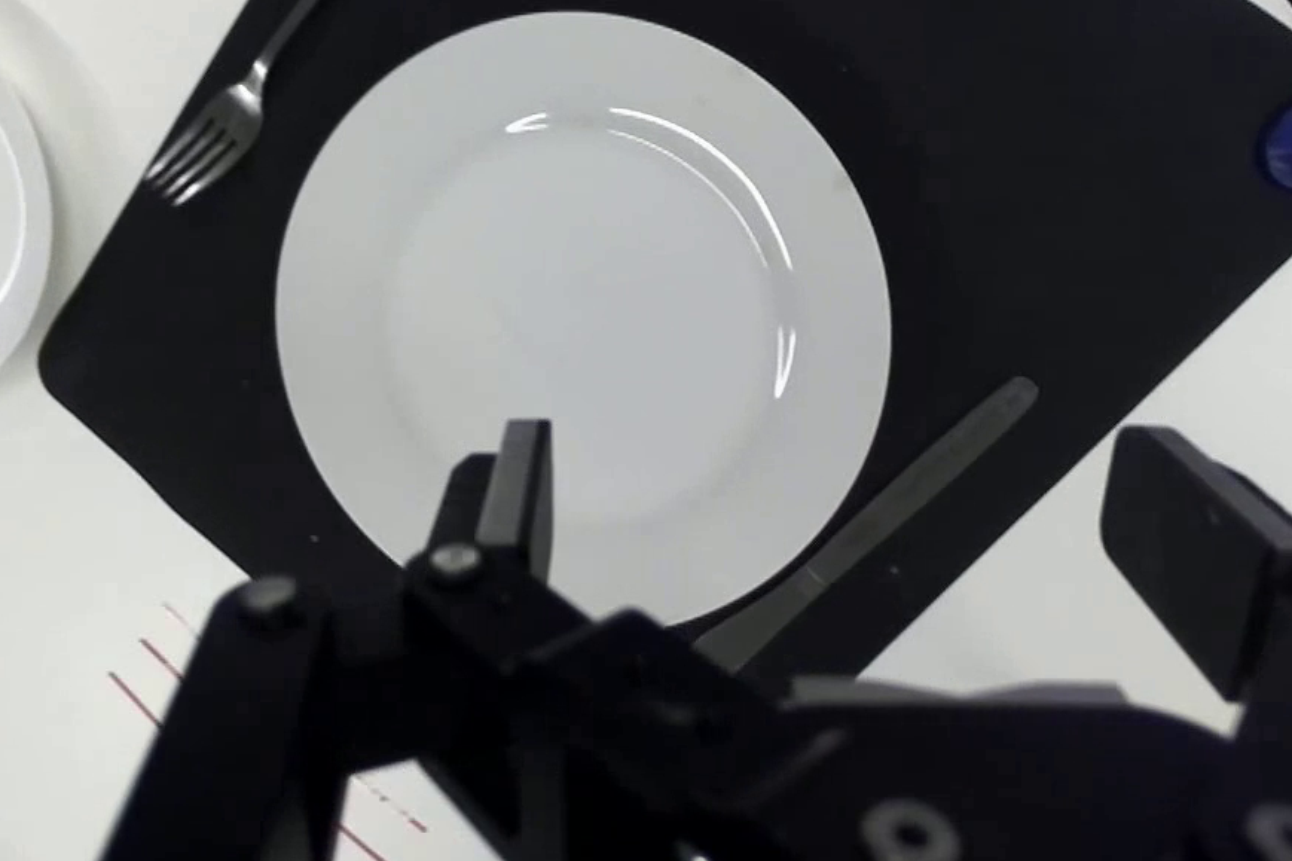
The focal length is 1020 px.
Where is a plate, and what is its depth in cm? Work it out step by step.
Location: (585, 249)
Opposite edges: (289, 227), (884, 390)
Apparent size = √((884 − 289)² + (390 − 227)²) = 617 px
True size ≈ 24.0 cm
Distance = focal length × true size / apparent size = 1020 × 24.0 / 617 = 39.7 cm
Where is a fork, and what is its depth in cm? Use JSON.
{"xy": [207, 149], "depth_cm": 43.4}
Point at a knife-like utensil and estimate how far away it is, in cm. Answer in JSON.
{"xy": [750, 628], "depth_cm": 41.8}
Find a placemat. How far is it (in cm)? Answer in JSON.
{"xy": [1039, 82], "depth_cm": 36.4}
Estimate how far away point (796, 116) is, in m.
0.362
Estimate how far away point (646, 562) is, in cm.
41.3
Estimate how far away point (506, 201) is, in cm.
40.5
